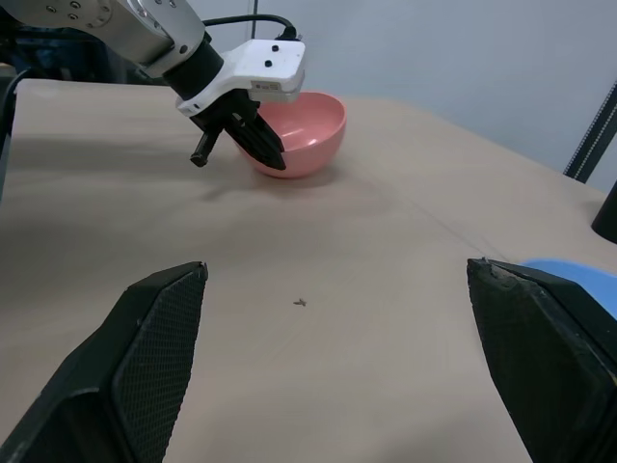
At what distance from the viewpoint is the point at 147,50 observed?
29.3 centimetres

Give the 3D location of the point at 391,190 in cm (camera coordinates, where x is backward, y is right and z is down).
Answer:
(-46.5, 10.8, -5.0)

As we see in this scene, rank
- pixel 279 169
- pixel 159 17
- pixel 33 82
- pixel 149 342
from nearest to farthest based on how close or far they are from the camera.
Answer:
1. pixel 149 342
2. pixel 159 17
3. pixel 279 169
4. pixel 33 82

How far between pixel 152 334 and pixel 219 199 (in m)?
0.317

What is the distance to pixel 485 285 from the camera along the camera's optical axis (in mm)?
92

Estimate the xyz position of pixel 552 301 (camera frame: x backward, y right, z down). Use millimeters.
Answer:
(-71, 47, 13)

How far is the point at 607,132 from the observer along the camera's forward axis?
2.503 ft

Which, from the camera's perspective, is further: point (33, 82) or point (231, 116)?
point (33, 82)

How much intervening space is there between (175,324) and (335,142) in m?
0.357

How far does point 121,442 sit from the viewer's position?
59 mm

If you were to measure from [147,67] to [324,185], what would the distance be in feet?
0.711

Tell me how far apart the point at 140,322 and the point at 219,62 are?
0.311 meters

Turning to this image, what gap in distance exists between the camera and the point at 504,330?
8.1 centimetres

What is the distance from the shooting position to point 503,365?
0.081 metres

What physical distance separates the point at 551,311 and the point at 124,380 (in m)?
0.074

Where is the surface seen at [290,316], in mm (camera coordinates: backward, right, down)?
(-258, -9, 58)

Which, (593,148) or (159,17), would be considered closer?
(159,17)

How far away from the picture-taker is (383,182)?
18.91 inches

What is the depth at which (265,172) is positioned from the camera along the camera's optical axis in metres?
0.419

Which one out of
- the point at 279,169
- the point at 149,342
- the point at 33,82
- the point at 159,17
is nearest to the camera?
the point at 149,342

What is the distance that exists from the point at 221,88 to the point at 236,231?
0.123 m

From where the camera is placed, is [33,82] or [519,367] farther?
[33,82]

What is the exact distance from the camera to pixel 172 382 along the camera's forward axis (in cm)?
7.6
